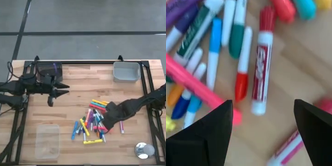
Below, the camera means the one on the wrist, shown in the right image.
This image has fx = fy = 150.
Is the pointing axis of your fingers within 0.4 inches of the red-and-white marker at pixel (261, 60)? No
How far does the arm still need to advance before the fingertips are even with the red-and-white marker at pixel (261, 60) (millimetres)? 67 millimetres.
